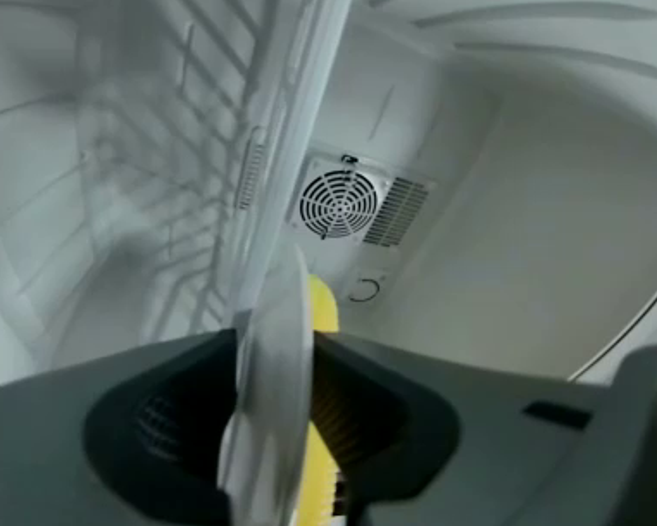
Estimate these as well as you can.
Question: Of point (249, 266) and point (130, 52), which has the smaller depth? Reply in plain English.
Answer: Point (249, 266) is closer.

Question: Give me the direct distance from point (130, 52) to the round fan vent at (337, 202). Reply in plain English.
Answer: Looks like 23.9 cm.

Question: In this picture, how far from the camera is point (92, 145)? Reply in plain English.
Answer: It's about 15.8 cm away.

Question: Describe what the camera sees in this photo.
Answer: Two dark gripper fingers are in the foreground, with a thin white plate-like object seen edge-on between them and something yellow just beside it. Behind them are pale walls, a round grille and a slatted vent, with striped shadows falling on the left.

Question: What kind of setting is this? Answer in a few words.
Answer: A pale, white-walled space

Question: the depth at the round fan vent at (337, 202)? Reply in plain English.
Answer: It's 25.8 cm away.

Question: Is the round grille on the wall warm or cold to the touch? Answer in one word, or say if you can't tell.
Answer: Unknown

